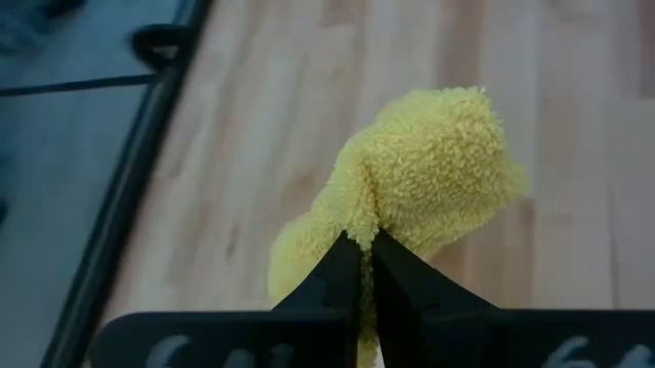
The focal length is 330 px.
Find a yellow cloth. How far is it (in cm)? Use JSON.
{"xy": [426, 177], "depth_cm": 10.6}
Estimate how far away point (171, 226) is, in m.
0.360
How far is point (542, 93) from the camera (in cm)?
26.0
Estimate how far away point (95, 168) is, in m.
1.844
